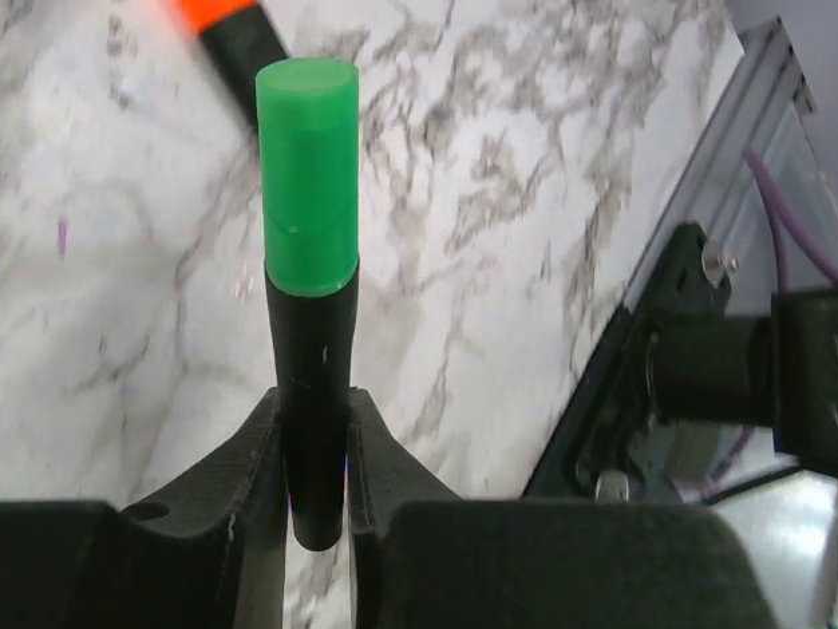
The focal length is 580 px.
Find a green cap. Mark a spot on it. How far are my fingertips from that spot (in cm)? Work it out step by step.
Where the fingertips would meet: pixel (320, 401), depth ≈ 14.9 cm
Green cap: pixel (305, 86), depth ≈ 7.8 cm
Ahead = object depth − fingertip depth = 7.8 − 14.9 = -7.1 cm
Right of the fingertips ≈ 0.1 cm
Down from the fingertips ≈ -5.1 cm
Straight-line distance = √(ahead² + right² + down²) = √((-7.1)² + 0.1² + (-5.1)²) = 8.7 cm
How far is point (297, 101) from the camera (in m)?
0.078
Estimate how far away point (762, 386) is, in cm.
28.5
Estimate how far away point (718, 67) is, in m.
0.414
